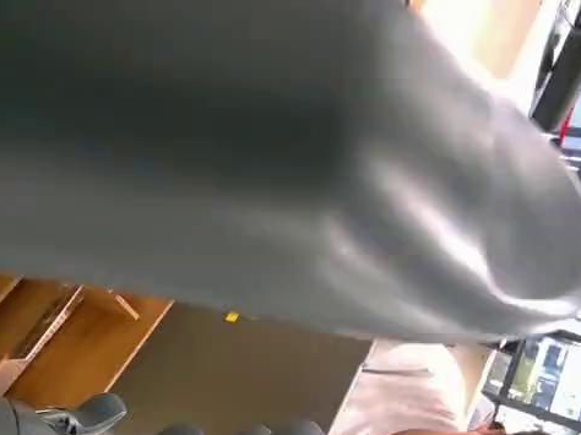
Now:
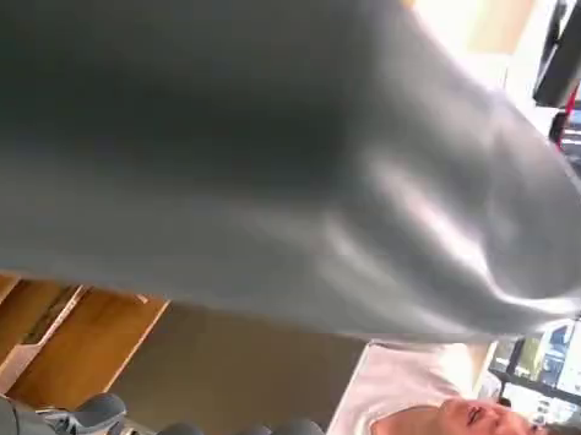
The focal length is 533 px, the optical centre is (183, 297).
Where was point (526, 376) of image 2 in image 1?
[519, 399]
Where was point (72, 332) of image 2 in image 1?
[62, 347]
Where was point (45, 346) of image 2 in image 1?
[34, 360]
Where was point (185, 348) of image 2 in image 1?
[177, 365]
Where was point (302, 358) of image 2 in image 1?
[294, 377]
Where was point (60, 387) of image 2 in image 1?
[48, 403]
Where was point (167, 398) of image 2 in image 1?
[157, 416]
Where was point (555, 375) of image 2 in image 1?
[549, 398]
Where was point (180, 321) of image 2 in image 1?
[173, 338]
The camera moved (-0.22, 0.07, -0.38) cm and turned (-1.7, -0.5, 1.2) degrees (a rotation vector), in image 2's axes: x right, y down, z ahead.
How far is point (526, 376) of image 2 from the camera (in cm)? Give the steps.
Same point in image 1: (519, 399)
Lens distortion: small
With the camera's turn undone = (519, 399) rotated by (1.7, 0.5, -1.2) degrees = (526, 376)
Disparity in x = 526 - 526 = 0 px, too small to triangulate
Depth by eye ~ 446.8 cm
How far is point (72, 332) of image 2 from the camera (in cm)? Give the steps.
Same point in image 1: (62, 347)
Lens distortion: small
With the camera's turn undone = (62, 347) rotated by (1.7, 0.5, -1.2) degrees = (68, 333)
Disparity in x = 68 - 72 = -4 px, too small to triangulate
Depth by eye ~ 35.6 cm
